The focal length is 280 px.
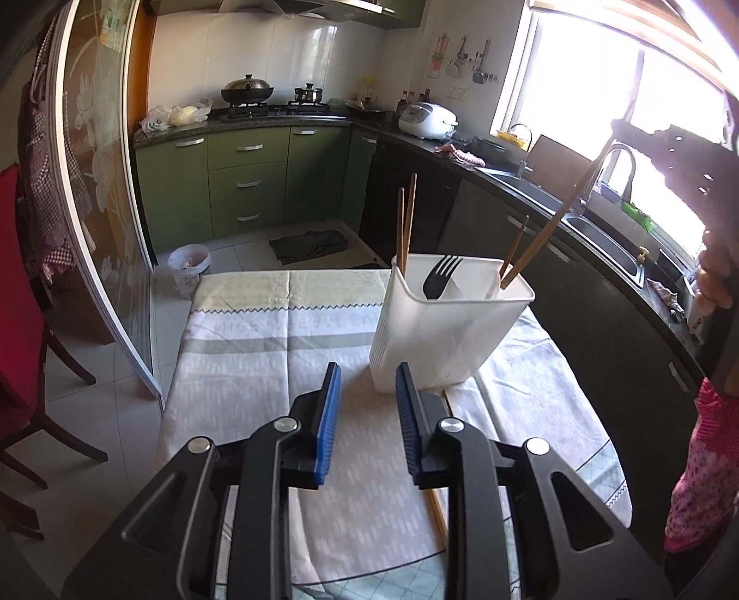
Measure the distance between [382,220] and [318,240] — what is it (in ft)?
1.615

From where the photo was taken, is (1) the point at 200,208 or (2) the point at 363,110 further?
(2) the point at 363,110

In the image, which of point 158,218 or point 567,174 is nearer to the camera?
point 567,174

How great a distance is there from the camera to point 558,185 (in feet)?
3.516

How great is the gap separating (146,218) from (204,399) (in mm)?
1495

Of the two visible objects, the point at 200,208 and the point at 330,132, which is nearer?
the point at 200,208

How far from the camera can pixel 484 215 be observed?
39.16 inches

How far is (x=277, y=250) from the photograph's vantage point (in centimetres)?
168.8

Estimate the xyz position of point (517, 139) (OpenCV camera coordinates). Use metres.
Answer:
(0.833, -0.900, 1.220)

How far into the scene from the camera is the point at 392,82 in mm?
1662

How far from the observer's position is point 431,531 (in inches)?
8.25

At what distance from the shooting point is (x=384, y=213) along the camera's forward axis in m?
1.521

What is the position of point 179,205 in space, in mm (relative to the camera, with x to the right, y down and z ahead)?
(-1037, -540, 1262)

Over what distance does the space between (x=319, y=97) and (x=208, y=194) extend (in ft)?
3.095

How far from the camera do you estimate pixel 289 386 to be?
0.310m

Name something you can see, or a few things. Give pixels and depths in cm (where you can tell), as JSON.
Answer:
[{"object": "cloth-covered table", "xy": [258, 351], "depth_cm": 33.6}, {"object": "white utensil holder", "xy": [444, 328], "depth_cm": 24.5}, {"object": "red chair", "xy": [27, 323]}, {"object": "loose chopstick", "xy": [437, 508], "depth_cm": 22.7}, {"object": "black fork", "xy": [439, 277], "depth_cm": 28.1}]

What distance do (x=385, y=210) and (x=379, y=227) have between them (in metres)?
0.123

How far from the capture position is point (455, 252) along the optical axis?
3.892 feet
